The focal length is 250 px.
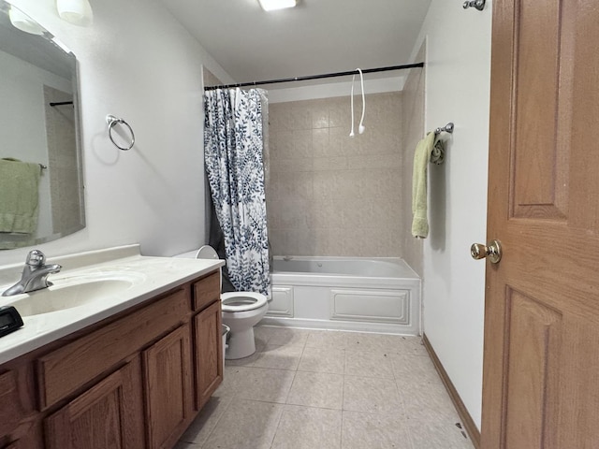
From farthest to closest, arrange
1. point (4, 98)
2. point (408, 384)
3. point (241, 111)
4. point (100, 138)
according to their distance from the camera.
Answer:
point (241, 111) > point (408, 384) > point (100, 138) > point (4, 98)

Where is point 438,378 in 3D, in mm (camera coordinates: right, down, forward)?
(871, 965, 1597)

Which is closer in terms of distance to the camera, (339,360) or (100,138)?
(100,138)

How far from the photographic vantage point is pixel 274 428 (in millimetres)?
1237

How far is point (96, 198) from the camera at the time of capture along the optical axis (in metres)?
1.28

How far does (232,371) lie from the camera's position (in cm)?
169

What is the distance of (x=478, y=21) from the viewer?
111cm

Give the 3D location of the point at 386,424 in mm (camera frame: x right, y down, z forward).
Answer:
(427, 985, 1255)

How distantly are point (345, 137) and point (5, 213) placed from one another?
273 cm

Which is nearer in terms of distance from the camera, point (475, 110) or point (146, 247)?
point (475, 110)

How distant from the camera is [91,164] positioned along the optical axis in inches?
49.5

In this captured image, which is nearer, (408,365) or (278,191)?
(408,365)

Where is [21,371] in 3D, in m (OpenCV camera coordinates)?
(-0.61, 0.32, 0.56)

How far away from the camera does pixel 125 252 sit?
139 centimetres

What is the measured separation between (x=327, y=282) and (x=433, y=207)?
1.05 metres

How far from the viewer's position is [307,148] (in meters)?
3.02

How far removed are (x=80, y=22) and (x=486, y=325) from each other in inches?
78.4

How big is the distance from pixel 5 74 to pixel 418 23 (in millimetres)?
2453

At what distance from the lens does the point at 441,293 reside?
5.35ft

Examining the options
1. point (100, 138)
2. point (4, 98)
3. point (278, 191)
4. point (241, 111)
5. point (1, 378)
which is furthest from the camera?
point (278, 191)

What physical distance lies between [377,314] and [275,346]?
90 cm

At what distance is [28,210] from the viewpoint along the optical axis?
1019 millimetres

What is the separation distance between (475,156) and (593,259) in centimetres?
83
